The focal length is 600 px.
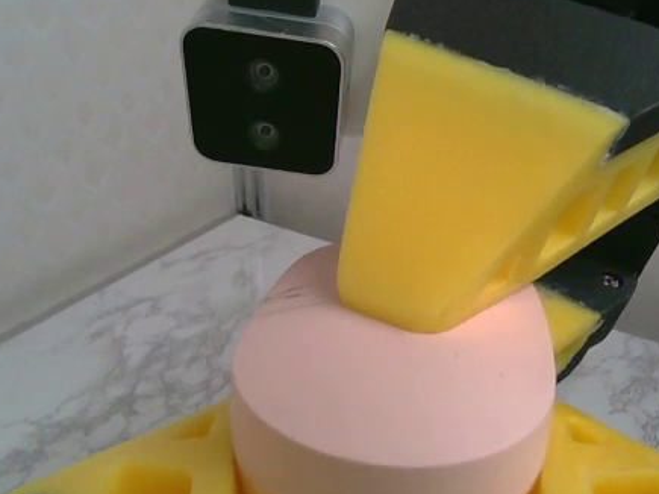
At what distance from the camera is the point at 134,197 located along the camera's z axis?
78.5cm

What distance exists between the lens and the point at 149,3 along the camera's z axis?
721mm

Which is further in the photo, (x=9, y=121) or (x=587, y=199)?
(x=9, y=121)

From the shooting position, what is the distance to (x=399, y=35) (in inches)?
2.94

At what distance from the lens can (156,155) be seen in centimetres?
79.9

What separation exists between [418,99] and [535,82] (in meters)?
0.014

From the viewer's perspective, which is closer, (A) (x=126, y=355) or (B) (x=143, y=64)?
(A) (x=126, y=355)

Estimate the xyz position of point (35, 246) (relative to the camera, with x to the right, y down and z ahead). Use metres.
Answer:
(-0.321, 0.000, 0.682)

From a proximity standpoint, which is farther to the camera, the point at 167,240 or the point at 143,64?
the point at 167,240

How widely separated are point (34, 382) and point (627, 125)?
2.029 feet

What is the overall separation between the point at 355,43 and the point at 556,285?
0.083 m

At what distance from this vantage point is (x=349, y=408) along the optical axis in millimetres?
62

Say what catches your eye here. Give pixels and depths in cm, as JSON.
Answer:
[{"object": "case", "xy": [388, 456], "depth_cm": 5.8}]

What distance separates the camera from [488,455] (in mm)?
58

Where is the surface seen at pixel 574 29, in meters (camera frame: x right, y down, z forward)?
(0.034, -0.030, 0.080)

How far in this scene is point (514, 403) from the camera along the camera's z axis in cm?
6.4

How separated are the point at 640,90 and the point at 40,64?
0.667 meters

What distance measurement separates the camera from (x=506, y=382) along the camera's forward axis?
0.066 m
